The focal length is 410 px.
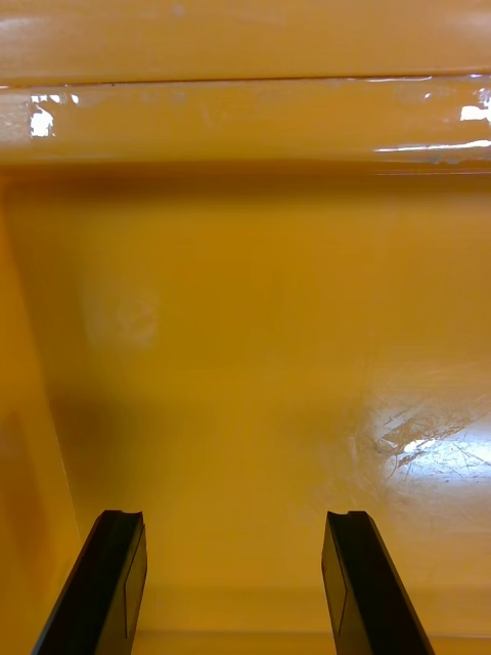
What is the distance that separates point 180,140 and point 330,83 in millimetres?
34

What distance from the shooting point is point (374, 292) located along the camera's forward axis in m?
0.166

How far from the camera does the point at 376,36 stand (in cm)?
8.0

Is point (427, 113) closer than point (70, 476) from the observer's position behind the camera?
Yes

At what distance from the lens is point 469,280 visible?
16.3 cm

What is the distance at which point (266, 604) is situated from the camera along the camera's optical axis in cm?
23.7

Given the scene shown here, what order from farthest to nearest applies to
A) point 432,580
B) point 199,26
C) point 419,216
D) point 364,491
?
1. point 432,580
2. point 364,491
3. point 419,216
4. point 199,26

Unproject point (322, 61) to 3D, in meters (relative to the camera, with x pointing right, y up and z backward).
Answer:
(0.018, 0.054, -0.082)

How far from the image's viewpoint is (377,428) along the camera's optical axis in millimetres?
190

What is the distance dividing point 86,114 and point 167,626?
280mm

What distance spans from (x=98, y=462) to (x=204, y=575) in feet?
0.309

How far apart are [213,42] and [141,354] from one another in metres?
0.126

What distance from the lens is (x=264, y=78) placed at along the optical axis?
0.083 metres

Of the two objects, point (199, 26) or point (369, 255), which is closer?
point (199, 26)

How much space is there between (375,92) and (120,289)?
0.119 metres

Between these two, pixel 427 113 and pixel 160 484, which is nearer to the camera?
pixel 427 113

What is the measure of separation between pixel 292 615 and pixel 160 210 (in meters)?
0.242

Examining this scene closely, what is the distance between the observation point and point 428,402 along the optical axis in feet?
0.605

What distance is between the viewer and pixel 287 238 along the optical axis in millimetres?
159

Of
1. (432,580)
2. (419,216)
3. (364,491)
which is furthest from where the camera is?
(432,580)

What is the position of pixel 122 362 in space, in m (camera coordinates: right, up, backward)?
(-0.051, -0.016, -0.180)

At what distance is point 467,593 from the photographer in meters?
0.229

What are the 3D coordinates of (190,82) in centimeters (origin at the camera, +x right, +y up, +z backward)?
(-1.0, 5.1, -8.4)
